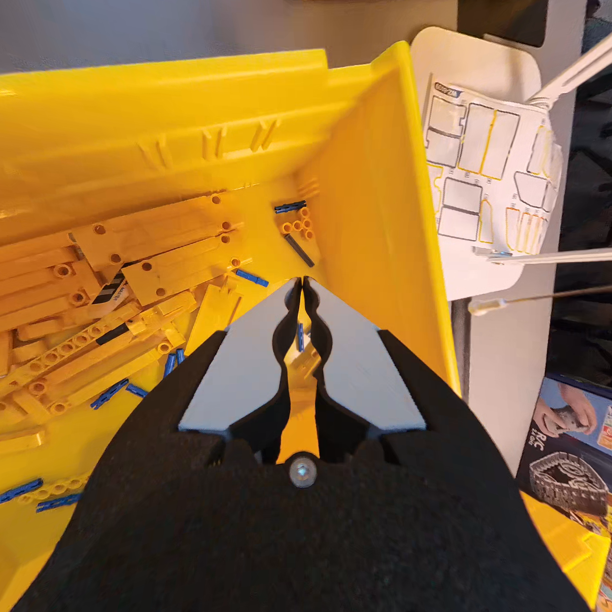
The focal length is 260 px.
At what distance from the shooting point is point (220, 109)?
0.296 feet

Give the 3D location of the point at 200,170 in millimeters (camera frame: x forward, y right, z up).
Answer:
(129, -53, 68)

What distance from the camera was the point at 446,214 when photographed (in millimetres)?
230

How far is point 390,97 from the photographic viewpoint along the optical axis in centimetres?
10.5

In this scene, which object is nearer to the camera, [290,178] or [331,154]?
[331,154]

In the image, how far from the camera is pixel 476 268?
0.264 m

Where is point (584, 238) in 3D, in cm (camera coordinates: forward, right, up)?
(150.3, 162.8, 39.3)

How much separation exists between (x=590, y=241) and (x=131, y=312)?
7.539ft

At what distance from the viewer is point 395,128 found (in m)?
0.109

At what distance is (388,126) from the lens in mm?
111

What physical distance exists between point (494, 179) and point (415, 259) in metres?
0.190

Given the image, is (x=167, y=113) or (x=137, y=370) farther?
(x=137, y=370)

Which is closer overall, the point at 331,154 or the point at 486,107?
the point at 331,154

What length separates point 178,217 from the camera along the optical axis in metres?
0.155

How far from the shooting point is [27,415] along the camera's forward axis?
0.146m

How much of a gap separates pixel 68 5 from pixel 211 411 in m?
0.218

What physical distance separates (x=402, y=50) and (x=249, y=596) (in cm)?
15.5

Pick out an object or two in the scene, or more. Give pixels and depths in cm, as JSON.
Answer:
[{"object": "yellow bin", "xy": [374, 199], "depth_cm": 13.4}, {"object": "black axle", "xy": [299, 251], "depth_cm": 19.2}]
